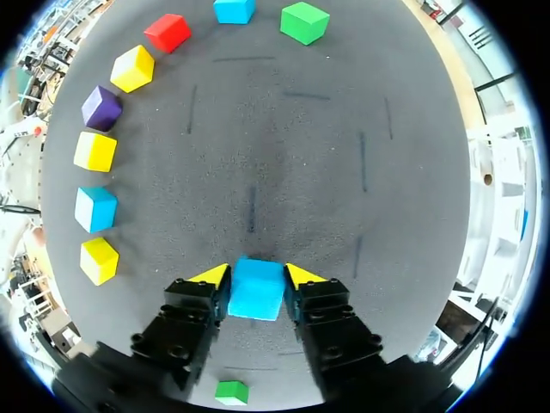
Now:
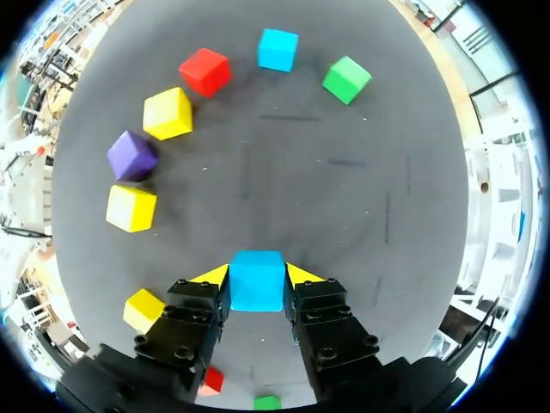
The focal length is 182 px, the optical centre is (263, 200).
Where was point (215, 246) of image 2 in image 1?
[159, 183]
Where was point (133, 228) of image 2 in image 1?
[92, 167]
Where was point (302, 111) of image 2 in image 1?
[255, 51]
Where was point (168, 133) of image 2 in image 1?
[132, 85]
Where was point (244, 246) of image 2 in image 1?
[185, 181]
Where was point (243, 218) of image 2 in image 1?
[186, 151]
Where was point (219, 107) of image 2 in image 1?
[178, 58]
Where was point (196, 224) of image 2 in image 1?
[144, 162]
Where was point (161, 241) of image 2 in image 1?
[116, 184]
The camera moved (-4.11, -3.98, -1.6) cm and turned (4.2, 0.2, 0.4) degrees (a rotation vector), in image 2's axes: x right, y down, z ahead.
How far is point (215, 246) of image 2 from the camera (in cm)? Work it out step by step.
Match in image 1: (159, 183)
Lens distortion: too large to triangulate
Depth ≈ 13.7 cm
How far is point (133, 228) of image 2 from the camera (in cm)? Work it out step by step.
Match in image 1: (92, 167)
Lens distortion: too large to triangulate
Depth ≈ 11.2 cm
